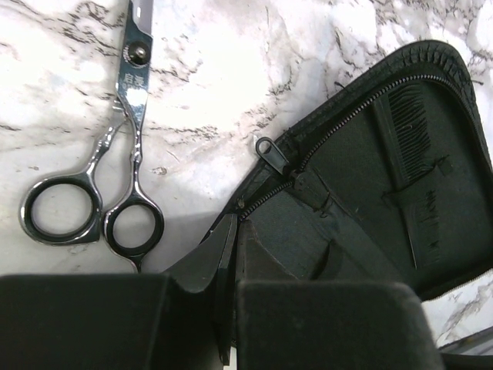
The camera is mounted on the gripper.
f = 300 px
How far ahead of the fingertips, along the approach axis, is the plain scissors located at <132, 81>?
2.2 cm
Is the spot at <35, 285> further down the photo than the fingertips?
Yes
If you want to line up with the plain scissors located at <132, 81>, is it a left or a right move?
Left
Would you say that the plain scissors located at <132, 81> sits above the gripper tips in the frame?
Yes
